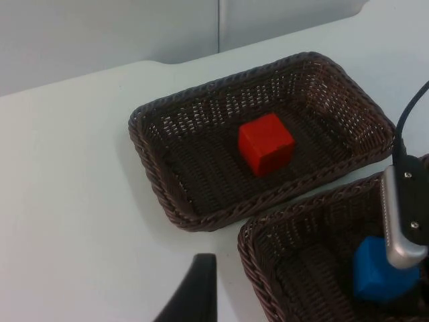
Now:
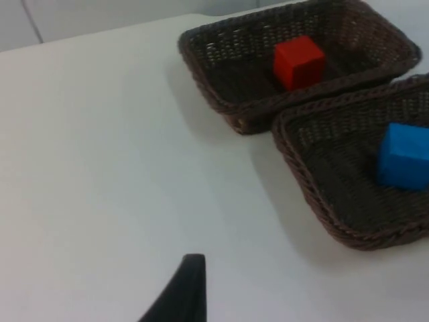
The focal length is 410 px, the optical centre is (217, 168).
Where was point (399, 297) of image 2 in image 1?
out of view
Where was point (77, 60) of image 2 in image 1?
[15, 128]
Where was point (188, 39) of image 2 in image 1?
[140, 120]
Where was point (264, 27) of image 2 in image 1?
[227, 95]
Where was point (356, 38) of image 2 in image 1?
[326, 102]
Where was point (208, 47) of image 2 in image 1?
[164, 121]
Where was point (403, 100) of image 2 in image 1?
[380, 194]
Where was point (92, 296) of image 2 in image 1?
out of view
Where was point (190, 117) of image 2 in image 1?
[148, 206]
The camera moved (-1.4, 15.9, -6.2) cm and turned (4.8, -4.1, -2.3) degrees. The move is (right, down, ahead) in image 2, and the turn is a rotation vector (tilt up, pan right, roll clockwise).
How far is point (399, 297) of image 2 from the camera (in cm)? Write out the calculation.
In image 1: out of view, so can't triangulate
Estimated depth ≈ 40.1 cm
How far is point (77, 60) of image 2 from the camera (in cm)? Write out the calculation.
In image 1: (15, 128)
Lens distortion: small
Corrected for the turn = (15, 128) rotated by (-4.8, 4.1, 2.3) degrees = (52, 156)
Disparity in y = 156 − 60 = 96 px
Pixels from centre = 156 − 168 = -12 px
Depth = (focal length × move down − pixels from centre × move ahead) ÷ disparity = (410 × 15.9 − (-12) × (-6.2)) ÷ 96 = (6519 − 74.4) ÷ 96 = 6444.6 ÷ 96 = 67.1 cm
